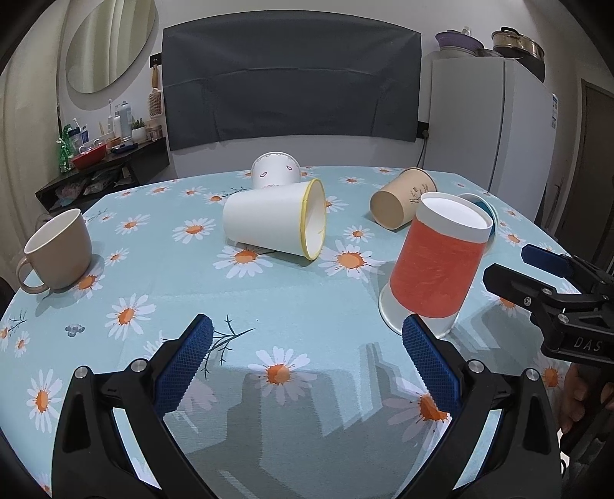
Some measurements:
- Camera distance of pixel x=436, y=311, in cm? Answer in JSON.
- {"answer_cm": 13.8}
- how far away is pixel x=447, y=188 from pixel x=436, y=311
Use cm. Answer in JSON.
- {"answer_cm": 43.3}
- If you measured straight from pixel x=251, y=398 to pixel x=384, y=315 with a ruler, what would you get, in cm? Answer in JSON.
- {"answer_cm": 11.3}
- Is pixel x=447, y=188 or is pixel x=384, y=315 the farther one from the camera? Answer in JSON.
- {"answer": "pixel x=447, y=188"}
